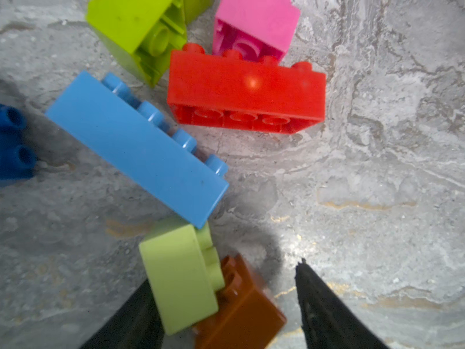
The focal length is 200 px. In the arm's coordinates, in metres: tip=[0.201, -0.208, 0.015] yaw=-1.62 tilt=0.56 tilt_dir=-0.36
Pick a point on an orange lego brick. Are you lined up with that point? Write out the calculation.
Orange lego brick: at (247, 321)
Spot straight below the gripper: (234, 275)
Offset right in the image ~ 0.000 m
Offset up in the image ~ -0.006 m
Image right, in the arm's axes = (cos(yaw), sin(yaw)) = (cos(-1.62), sin(-1.62)) = (-0.049, -0.999)
Image up, in the arm's axes = (-sin(yaw), cos(yaw)) = (0.999, -0.049)
Move = offset right * image right + offset up * image up = 0.000 * (-0.049, -0.999) + (-0.006) * (0.999, -0.049) = (-0.006, 0.000) m
New position = tip + move = (0.201, -0.208) + (-0.006, 0.000) = (0.195, -0.208) m
Length of the move = sqrt((-0.006)**2 + 0.000**2) = 0.006 m
Lined up (within 0.02 m)? 0.006 < 0.02, so yes
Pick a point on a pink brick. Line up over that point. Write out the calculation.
Pink brick: at (255, 26)
Spot straight below the gripper: (234, 275)
Offset right in the image ~ 0.004 m
Offset up in the image ~ 0.101 m
Image right, in the arm's axes = (cos(yaw), sin(yaw)) = (cos(-1.62), sin(-1.62)) = (-0.049, -0.999)
Image up, in the arm's axes = (-sin(yaw), cos(yaw)) = (0.999, -0.049)
Move = offset right * image right + offset up * image up = 0.004 * (-0.049, -0.999) + 0.101 * (0.999, -0.049) = (0.101, -0.009) m
New position = tip + move = (0.201, -0.208) + (0.101, -0.009) = (0.302, -0.217) m
Length of the move = sqrt(0.101**2 + (-0.009)**2) = 0.101 m
Lined up before the move (within 0.02 m)? 0.101 >= 0.02, so no
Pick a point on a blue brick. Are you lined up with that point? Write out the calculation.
Blue brick: at (121, 128)
Spot straight below the gripper: (234, 275)
Offset right in the image ~ -0.045 m
Offset up in the image ~ 0.061 m
Image right, in the arm's axes = (cos(yaw), sin(yaw)) = (cos(-1.62), sin(-1.62)) = (-0.049, -0.999)
Image up, in the arm's axes = (-sin(yaw), cos(yaw)) = (0.999, -0.049)
Move = offset right * image right + offset up * image up = -0.045 * (-0.049, -0.999) + 0.061 * (0.999, -0.049) = (0.063, 0.042) m
New position = tip + move = (0.201, -0.208) + (0.063, 0.042) = (0.264, -0.166) m
Length of the move = sqrt(0.063**2 + 0.042**2) = 0.076 m
Lined up (within 0.02 m)? 0.076 >= 0.02, so no
